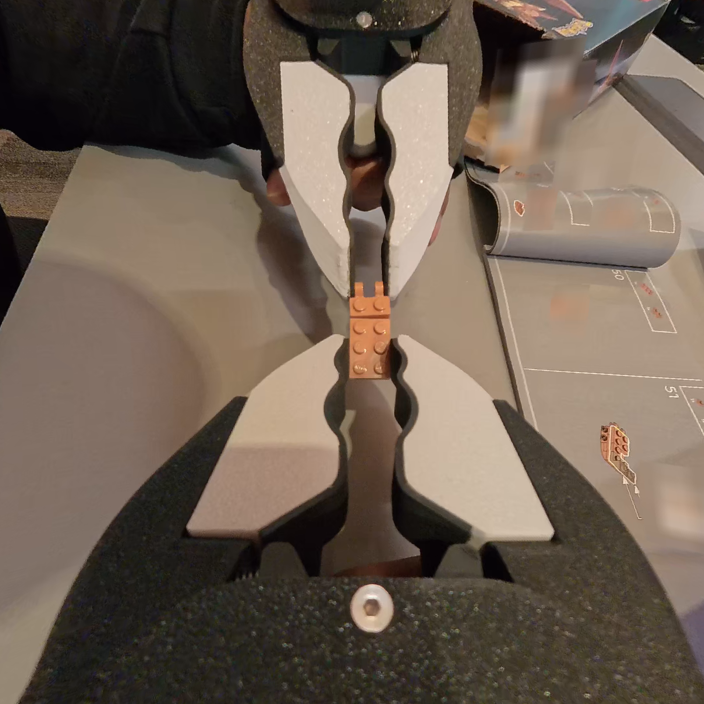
1. Point 364,260 is how far from the camera (centimetres)? No need to be exact.
I'd estimate 25 centimeters.
2. depth of point 448,312
(in centimetres) No need to be exact.
23 centimeters, roughly.
3. I want the depth gap: how far behind point 453,129 is point 60,159 (centimetres)? No need to be exact.
Point 60,159 is 143 centimeters farther back.
4. Let me know the depth of point 266,532. (in centimetres) No need to be exact.
Estimated at 6 centimeters.
5. Identify the one closer to the camera: point 365,175 or point 168,195.
Point 365,175 is nearer the lens.
